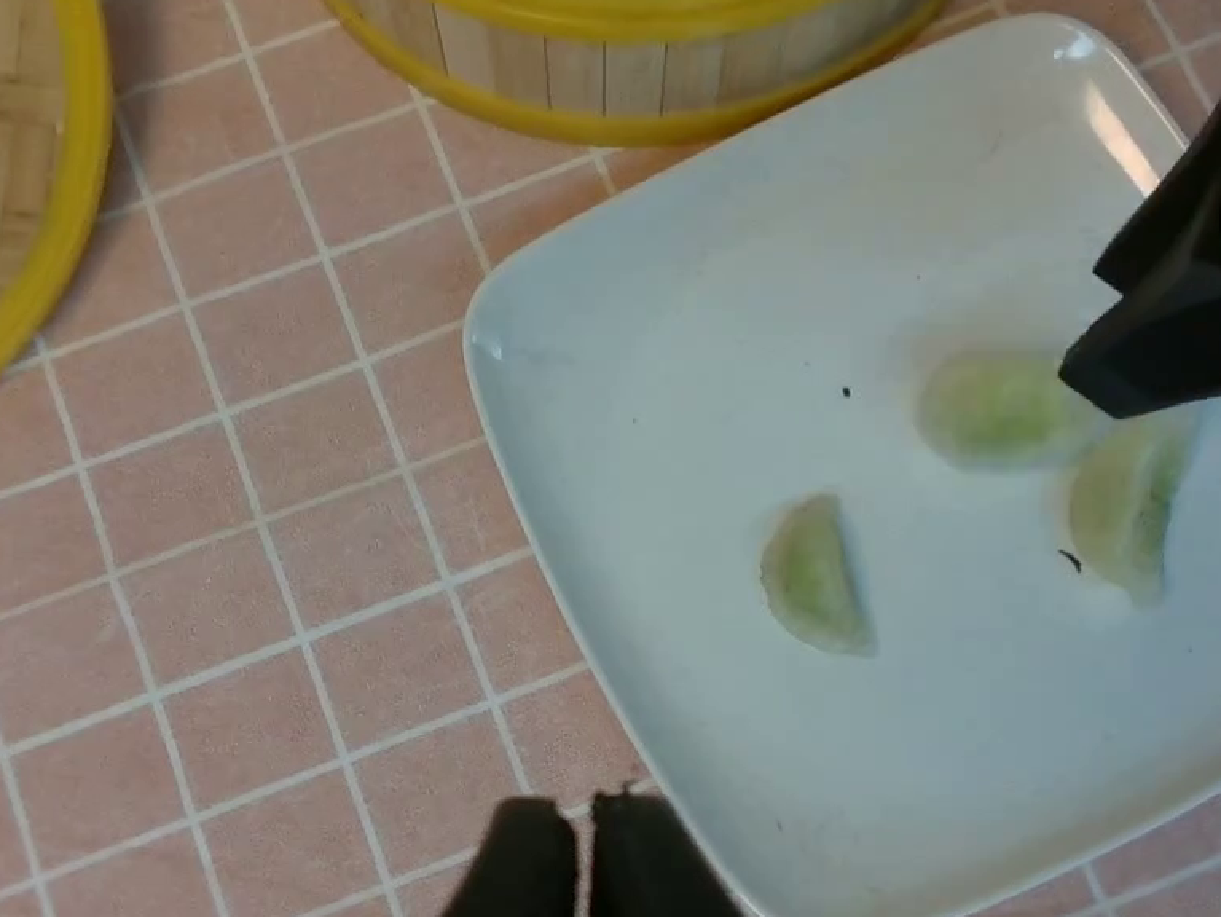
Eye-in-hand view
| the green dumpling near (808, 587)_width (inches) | 1.0 |
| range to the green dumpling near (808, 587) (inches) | 16.8 |
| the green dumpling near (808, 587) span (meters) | 0.044 |
